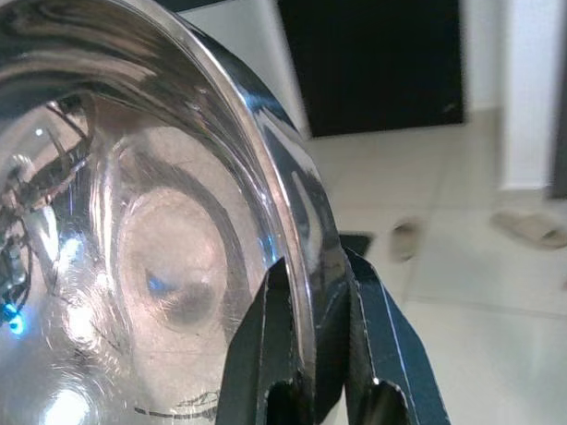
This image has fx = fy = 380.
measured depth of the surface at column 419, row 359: 6.6 centimetres
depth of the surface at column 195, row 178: 12.1 centimetres
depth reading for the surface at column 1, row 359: 14.2 centimetres
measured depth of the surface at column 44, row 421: 13.9 centimetres
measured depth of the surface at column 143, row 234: 13.5 centimetres
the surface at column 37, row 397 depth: 14.2 centimetres
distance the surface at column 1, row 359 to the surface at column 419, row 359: 15.4 centimetres
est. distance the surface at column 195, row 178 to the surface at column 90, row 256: 5.7 centimetres
